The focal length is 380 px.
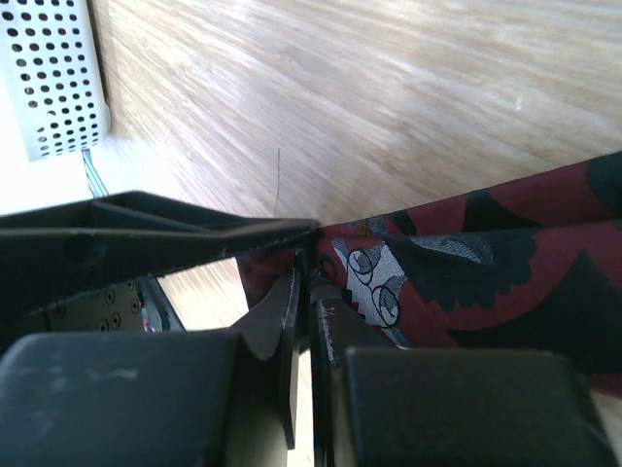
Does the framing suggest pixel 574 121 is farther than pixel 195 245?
No

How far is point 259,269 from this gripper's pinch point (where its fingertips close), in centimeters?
1.9

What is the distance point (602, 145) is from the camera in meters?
0.071

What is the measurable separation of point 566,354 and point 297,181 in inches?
4.18

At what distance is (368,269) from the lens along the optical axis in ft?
0.405

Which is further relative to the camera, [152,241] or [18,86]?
[18,86]

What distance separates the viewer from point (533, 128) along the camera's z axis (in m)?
0.079

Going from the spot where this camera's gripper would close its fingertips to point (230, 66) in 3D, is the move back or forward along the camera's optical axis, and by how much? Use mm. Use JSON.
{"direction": "forward", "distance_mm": 25}

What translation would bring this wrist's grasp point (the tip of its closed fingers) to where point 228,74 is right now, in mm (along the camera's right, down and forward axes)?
(-36, -92, 28)

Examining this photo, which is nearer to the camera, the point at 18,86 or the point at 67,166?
the point at 18,86

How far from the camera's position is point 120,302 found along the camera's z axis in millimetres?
146

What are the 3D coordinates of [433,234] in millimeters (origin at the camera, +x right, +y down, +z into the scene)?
(33, 1, 104)

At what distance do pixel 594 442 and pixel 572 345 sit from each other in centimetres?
5.9

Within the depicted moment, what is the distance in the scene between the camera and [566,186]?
0.249 ft

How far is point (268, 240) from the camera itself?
0.133 meters

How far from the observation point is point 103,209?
140 mm

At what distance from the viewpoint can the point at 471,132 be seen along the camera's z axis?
0.090 metres

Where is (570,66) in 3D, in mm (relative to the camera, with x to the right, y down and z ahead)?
(49, -32, 71)

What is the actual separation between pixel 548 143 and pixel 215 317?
10.28 inches

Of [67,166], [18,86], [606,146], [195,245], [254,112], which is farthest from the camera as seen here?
[67,166]

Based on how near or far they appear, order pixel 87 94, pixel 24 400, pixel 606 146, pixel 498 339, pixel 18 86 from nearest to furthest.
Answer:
pixel 24 400 → pixel 606 146 → pixel 498 339 → pixel 18 86 → pixel 87 94

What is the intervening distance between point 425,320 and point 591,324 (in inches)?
1.64

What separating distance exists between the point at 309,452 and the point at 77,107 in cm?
37.1

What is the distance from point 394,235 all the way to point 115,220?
9.9cm

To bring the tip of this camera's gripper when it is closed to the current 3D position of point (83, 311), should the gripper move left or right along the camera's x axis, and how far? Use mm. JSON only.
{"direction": "left", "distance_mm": 74}

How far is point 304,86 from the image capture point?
13.6cm

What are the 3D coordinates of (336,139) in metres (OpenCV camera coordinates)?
(0.008, -0.032, 0.129)
